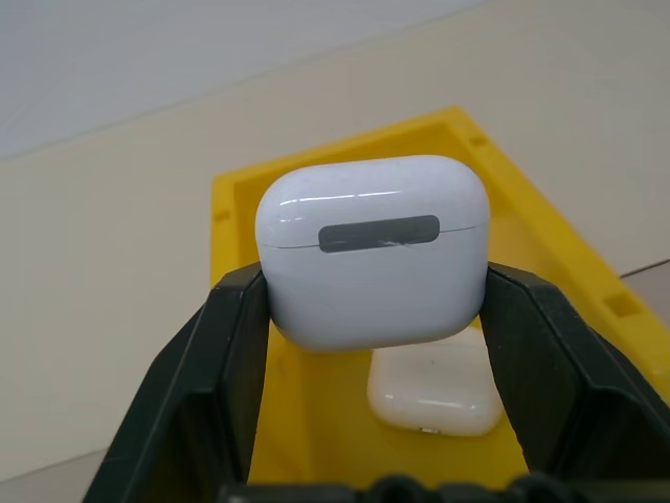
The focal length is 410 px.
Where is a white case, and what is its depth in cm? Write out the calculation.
Position in the image: (371, 252)
Edge pixels: (260, 265), (486, 242)
Span in pixels = √((486 - 260)² + (265 - 242)²) = 227 px
True span ≈ 4.7 cm
Distance from the camera = focal length · true span / span in pixels = 410 · 4.7 / 227 = 8.5 cm
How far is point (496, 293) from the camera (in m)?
0.086
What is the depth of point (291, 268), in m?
0.085
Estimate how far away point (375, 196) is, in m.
0.083
